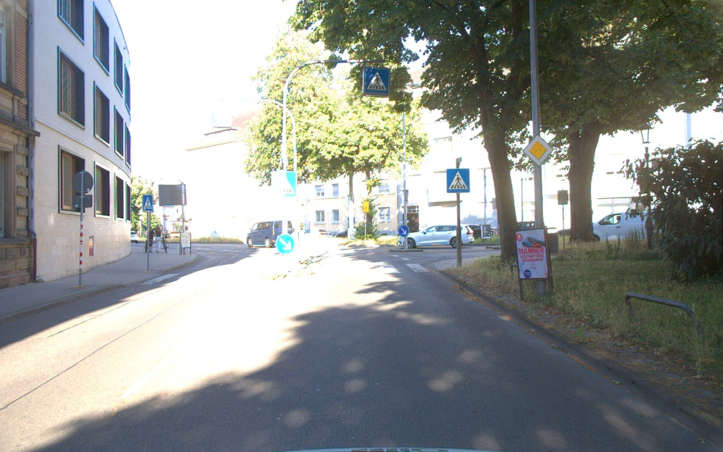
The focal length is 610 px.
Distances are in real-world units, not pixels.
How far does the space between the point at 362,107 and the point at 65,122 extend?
27555 mm

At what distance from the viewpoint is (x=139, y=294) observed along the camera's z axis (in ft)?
48.5

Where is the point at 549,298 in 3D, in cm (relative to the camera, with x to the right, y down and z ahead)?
(321, 128, 1069)

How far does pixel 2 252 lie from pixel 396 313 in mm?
10791

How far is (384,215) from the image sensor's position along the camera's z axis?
220ft

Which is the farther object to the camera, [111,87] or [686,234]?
[111,87]

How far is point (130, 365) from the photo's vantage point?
22.3ft

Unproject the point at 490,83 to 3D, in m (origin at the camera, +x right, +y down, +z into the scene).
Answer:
(3.28, -3.52, 16.22)

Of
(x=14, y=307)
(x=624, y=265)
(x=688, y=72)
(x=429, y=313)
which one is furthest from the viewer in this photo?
(x=688, y=72)

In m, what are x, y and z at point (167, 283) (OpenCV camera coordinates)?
(-5.92, 1.72, 17.96)

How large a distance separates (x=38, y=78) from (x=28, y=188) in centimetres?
333

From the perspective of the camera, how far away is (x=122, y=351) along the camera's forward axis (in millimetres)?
7596

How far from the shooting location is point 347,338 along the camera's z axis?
8316 mm

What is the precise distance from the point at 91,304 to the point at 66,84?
35.2 ft

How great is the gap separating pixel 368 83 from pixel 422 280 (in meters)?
6.05

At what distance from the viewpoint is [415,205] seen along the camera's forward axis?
67101mm

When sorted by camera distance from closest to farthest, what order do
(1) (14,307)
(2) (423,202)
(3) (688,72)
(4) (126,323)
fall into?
(4) (126,323) → (1) (14,307) → (3) (688,72) → (2) (423,202)

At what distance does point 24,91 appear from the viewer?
1694cm

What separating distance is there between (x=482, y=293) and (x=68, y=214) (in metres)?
14.5

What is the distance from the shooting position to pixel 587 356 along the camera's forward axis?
23.0 ft

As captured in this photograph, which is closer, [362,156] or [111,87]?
[111,87]

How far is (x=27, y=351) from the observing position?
8057mm

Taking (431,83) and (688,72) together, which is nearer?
(431,83)
